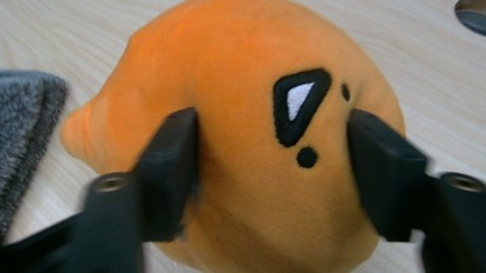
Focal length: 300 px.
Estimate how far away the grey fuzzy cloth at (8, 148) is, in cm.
20.1
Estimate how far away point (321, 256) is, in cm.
8.5
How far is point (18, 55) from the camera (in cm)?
24.4
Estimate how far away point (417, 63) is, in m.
0.222
